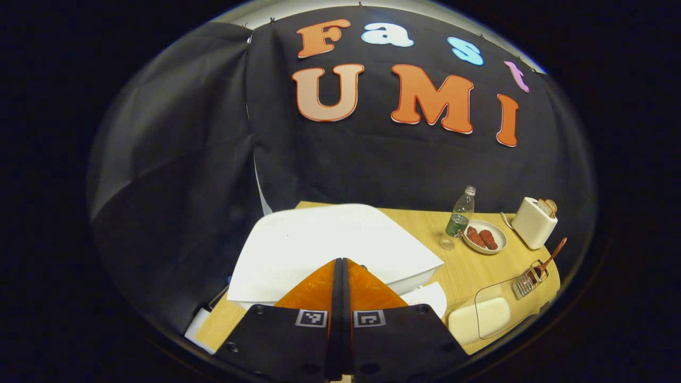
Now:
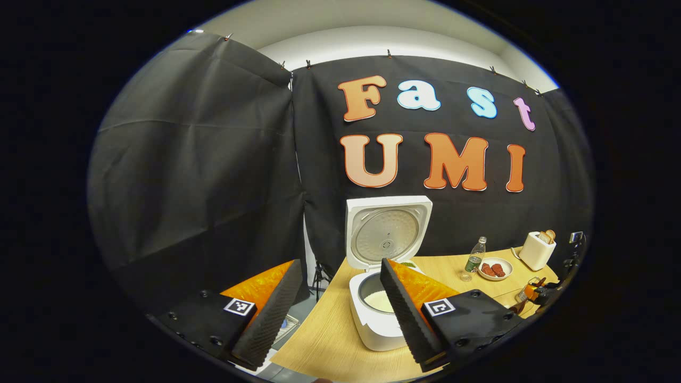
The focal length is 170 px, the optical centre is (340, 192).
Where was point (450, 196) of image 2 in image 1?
[427, 134]
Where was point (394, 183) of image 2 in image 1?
[354, 116]
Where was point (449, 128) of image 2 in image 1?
[424, 64]
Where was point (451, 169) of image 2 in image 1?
[426, 103]
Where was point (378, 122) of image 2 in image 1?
[337, 56]
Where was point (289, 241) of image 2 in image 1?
[234, 189]
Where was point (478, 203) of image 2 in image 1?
[463, 149]
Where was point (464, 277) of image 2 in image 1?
[445, 243]
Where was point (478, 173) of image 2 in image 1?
[462, 113]
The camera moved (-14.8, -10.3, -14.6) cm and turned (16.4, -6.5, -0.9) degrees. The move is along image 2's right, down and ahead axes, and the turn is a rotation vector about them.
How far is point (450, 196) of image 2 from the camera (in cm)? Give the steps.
Same point in image 1: (427, 134)
Lens distortion: too large to triangulate
Depth ≈ 74.1 cm
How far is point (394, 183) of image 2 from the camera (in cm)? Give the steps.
Same point in image 1: (354, 116)
Lens distortion: too large to triangulate
Depth ≈ 84.7 cm
